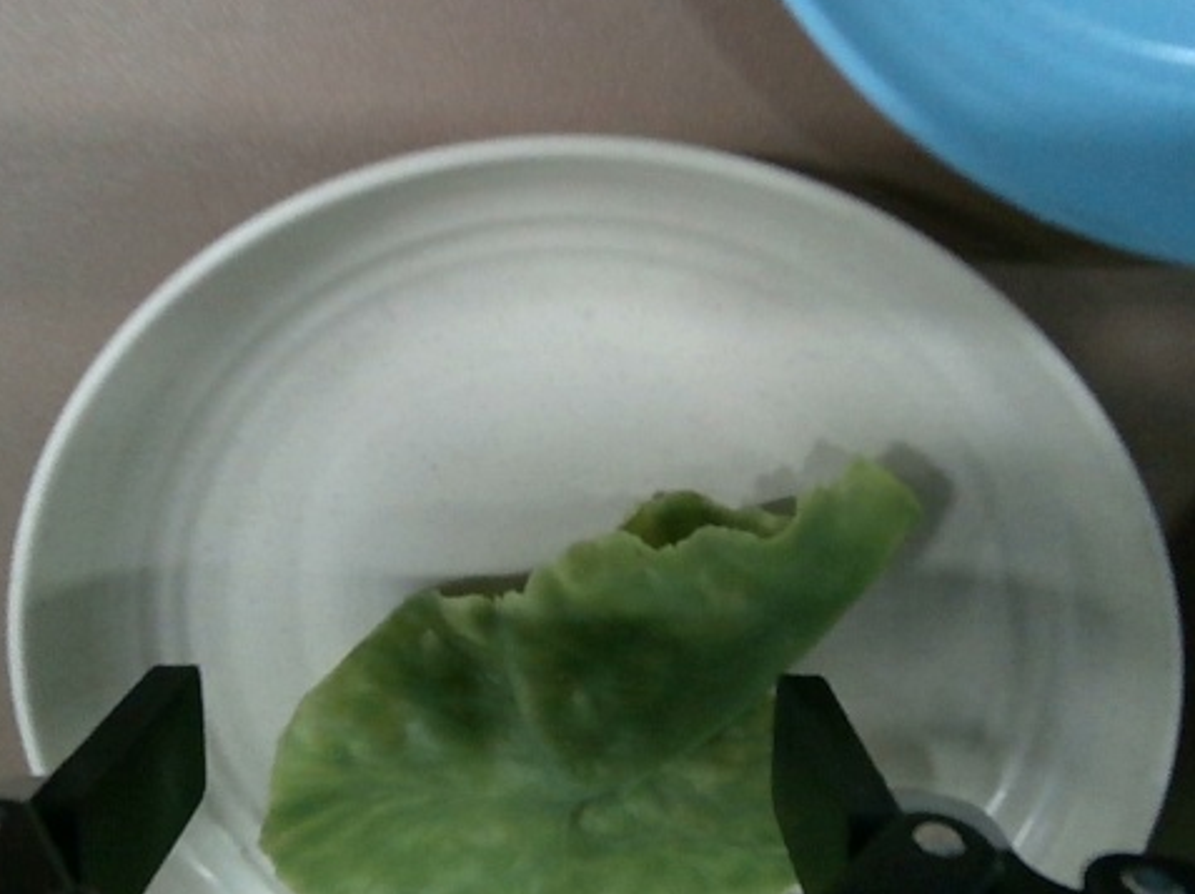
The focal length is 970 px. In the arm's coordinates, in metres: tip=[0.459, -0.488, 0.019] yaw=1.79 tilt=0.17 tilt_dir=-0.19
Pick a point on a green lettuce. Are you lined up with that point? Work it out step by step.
Green lettuce: at (594, 745)
Where the gripper would land: (496, 692)
Offset right in the picture ≈ 0.017 m
Offset up in the picture ≈ -0.005 m
Picture right, in the arm's axes = (cos(yaw), sin(yaw)) = (cos(1.79), sin(1.79)) = (-0.217, 0.976)
Picture up, in the arm's axes = (-sin(yaw), cos(yaw)) = (-0.976, -0.217)
Move = offset right × picture right + offset up × picture up = 0.017 × (-0.217, 0.976) + (-0.005) × (-0.976, -0.217) = (0.001, 0.018) m
Target = tip + move = (0.459, -0.488) + (0.001, 0.018) = (0.460, -0.470) m
Distance to move = √(0.001² + 0.018²) = 0.018 m
Lined up (within 0.02 m)? 0.018 < 0.02, so yes
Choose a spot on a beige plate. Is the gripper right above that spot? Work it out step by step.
Beige plate: at (494, 344)
Where the gripper would land: (496, 692)
Offset right in the picture ≈ 0.000 m
Offset up in the picture ≈ 0.060 m
Picture right, in the arm's axes = (cos(yaw), sin(yaw)) = (cos(1.79), sin(1.79)) = (-0.217, 0.976)
Picture up, in the arm's axes = (-sin(yaw), cos(yaw)) = (-0.976, -0.217)
Move = offset right × picture right + offset up × picture up = 0.000 × (-0.217, 0.976) + 0.060 × (-0.976, -0.217) = (-0.059, -0.013) m
Target = tip + move = (0.459, -0.488) + (-0.059, -0.013) = (0.400, -0.501) m
Distance to move = √((-0.059)² + (-0.013)²) = 0.060 m
Lined up (within 0.02 m)? 0.060 ≥ 0.02, so no
